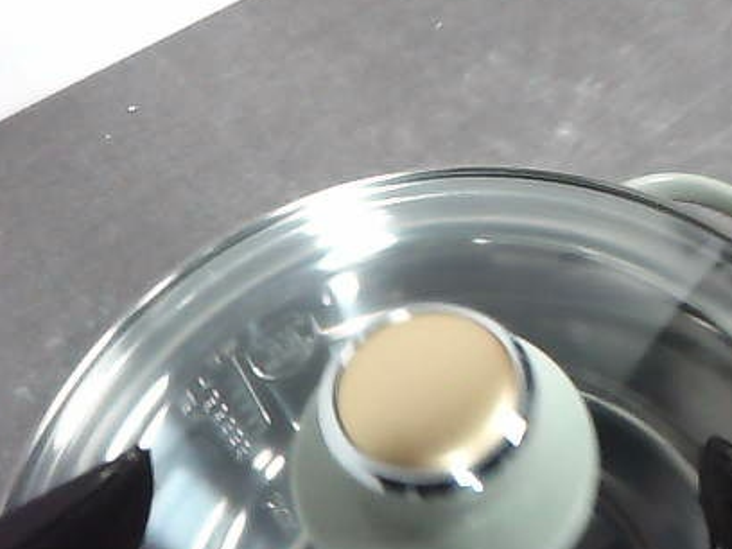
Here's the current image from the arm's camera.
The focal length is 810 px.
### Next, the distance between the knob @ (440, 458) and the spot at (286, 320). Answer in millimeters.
124 mm

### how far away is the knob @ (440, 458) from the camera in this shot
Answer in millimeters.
163 mm

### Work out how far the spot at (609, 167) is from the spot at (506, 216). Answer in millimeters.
213 mm

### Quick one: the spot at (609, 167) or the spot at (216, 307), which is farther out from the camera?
the spot at (609, 167)

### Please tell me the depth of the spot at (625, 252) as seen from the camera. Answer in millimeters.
268 mm

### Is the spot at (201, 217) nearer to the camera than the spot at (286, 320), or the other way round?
the spot at (286, 320)

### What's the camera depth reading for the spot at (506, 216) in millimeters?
279 mm

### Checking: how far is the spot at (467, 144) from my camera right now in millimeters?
498 mm

